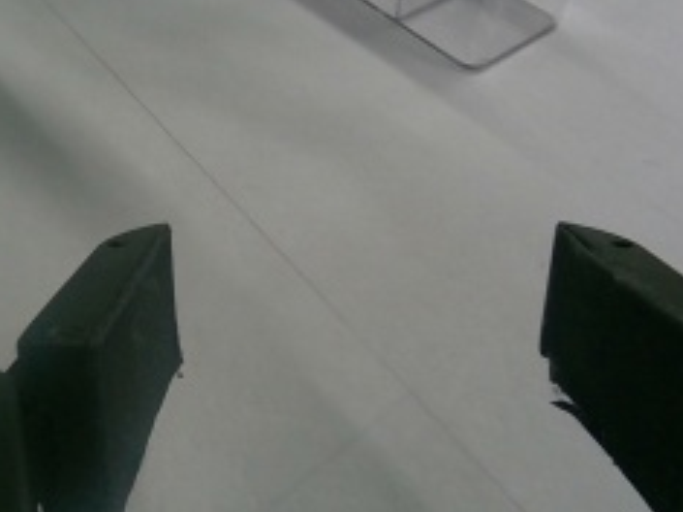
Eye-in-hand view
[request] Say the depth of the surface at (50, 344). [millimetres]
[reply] 65 mm
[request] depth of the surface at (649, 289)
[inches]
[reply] 3.2 in
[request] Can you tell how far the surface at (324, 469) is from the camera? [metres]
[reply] 0.156 m
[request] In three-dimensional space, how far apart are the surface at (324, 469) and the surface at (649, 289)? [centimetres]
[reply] 9.8 cm
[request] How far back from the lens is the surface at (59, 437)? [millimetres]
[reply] 68 mm
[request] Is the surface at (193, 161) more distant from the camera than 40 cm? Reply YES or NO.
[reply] NO
